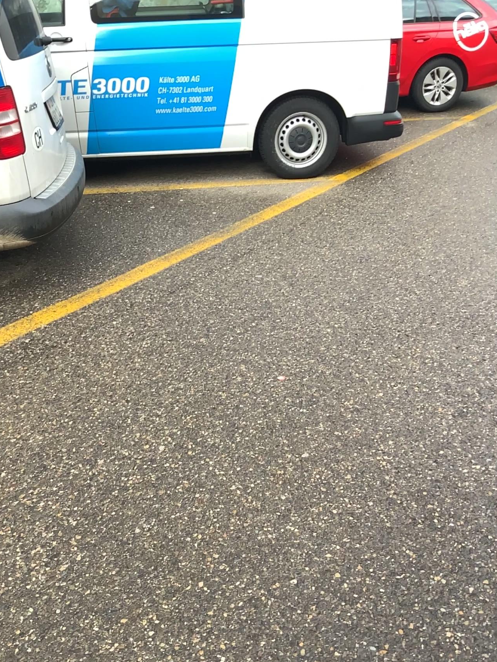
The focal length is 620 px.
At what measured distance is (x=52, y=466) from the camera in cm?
218

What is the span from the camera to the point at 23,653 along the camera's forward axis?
1.57 m

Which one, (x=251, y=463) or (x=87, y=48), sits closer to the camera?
(x=251, y=463)

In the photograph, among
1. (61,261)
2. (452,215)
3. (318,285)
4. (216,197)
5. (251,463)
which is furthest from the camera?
(216,197)

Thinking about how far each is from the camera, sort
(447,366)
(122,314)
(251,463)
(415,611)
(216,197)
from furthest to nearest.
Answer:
(216,197) > (122,314) > (447,366) > (251,463) > (415,611)

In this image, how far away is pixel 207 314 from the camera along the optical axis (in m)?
3.19

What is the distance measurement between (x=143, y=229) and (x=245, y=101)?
1.50 meters

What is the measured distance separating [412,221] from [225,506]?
2960 millimetres

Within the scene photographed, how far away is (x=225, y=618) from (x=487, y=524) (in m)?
0.87

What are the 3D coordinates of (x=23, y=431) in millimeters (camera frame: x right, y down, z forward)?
(-858, 383, 2361)

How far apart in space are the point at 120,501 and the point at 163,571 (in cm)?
34

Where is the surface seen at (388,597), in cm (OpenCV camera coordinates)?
(38, 73, 170)

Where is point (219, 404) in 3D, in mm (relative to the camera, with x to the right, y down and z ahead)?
(-118, 299, 2506)

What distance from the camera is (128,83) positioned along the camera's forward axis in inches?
187

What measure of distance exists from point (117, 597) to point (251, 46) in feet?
13.9

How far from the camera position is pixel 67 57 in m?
4.62

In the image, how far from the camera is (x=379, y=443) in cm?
229

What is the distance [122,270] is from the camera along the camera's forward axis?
12.0 feet

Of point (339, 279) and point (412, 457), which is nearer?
point (412, 457)

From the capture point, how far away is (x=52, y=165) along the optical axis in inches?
125

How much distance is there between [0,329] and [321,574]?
6.78ft

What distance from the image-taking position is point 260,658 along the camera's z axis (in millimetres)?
1541

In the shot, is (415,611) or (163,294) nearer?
(415,611)
